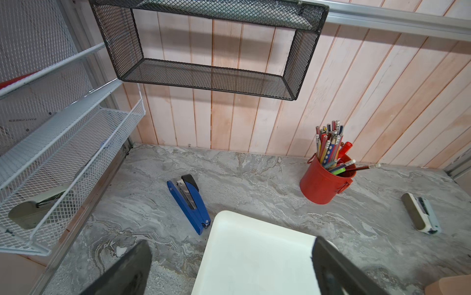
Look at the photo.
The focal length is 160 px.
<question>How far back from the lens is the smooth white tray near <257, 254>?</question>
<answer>34.9 cm.</answer>
